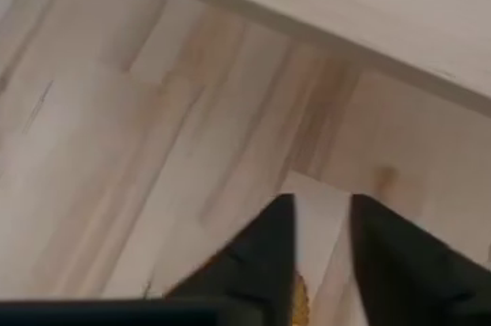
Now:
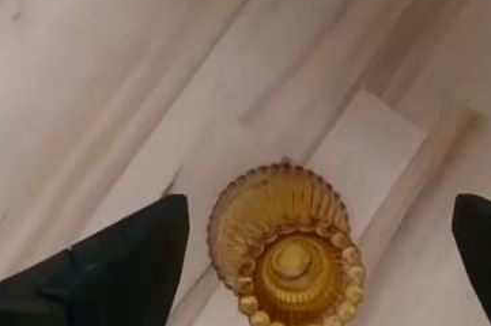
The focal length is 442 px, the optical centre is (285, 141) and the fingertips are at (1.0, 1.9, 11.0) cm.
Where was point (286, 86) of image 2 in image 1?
[229, 181]
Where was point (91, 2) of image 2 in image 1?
[59, 151]
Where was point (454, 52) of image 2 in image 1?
[357, 125]
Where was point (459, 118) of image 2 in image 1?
[374, 177]
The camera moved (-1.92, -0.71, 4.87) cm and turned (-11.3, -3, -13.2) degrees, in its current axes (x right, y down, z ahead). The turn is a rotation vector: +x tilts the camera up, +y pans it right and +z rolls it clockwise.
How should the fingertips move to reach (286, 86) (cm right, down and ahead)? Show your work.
Match in image 1: (229, 181)
Lens distortion: small
Without the rotation = (229, 181) rotated by (11.3, 3, 13.2) degrees = (254, 83)
Disparity in x = 254 - 286 = -32 px
Pixels from centre = 254 - 285 = -31 px
Depth = (focal length · move right - pixels from centre · move ahead) / disparity = (442 · (-1.92) - (-31) · 4.87) / (-32) = (-848.64 - (-150.97)) / (-32) = -697.67 / (-32) = 21.8 cm
Right of the camera = (x - centre x) · depth / focal length = (286 - 285) · 21.8 / 442 = 0.0 cm
Down from the camera = (y - centre y) · depth / focal length = (86 - 141) · 21.8 / 442 = -2.7 cm
From the fingertips = (right, down, depth) - fingertips = (0.0, -2.7, 21.8) - (1.0, 1.9, 11.0) = (-1.0, -4.6, 10.8) cm
If I closed now, would that point be between the fingertips? no
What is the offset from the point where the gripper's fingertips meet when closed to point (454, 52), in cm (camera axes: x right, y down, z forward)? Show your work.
Match in image 1: (357, 125)
Lens distortion: small
Without the rotation = (357, 125) rotated by (11.3, 3, 13.2) degrees = (395, 57)
Disparity in x = 395 - 454 = -59 px
Pixels from centre = 395 - 285 = 110 px
Depth = (focal length · move right - pixels from centre · move ahead) / disparity = (442 · (-1.92) - 110 · 4.87) / (-59) = (-848.64 - 535.7) / (-59) = -1384.34 / (-59) = 23.5 cm
Right of the camera = (x - centre x) · depth / focal length = (454 - 285) · 23.5 / 442 = 9.0 cm
Down from the camera = (y - centre y) · depth / focal length = (52 - 141) · 23.5 / 442 = -4.7 cm
From the fingertips = (right, down, depth) - fingertips = (9.0, -4.7, 23.5) - (1.0, 1.9, 11.0) = (8.0, -6.6, 12.5) cm
If I closed now, would that point be between the fingertips? no
